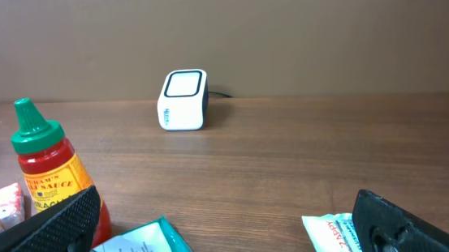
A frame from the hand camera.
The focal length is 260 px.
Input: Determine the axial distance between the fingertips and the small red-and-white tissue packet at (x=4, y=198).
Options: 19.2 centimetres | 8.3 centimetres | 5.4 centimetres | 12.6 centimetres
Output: 19.2 centimetres
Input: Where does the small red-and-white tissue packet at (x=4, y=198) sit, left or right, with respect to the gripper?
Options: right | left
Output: left
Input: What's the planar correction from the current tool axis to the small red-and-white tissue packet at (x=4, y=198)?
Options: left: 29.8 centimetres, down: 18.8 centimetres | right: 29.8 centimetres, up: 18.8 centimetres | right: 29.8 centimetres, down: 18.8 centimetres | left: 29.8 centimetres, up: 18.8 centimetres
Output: left: 29.8 centimetres, down: 18.8 centimetres
